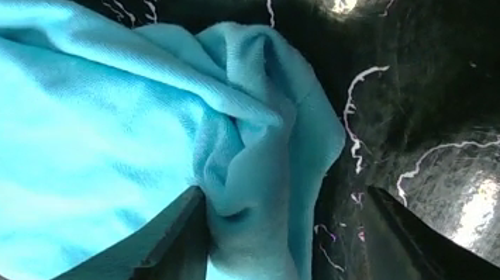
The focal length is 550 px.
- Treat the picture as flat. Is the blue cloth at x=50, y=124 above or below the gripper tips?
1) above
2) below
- 1
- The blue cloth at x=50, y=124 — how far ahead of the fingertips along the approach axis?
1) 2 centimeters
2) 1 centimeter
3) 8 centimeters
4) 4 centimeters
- 4
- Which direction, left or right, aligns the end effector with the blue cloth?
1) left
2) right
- 1
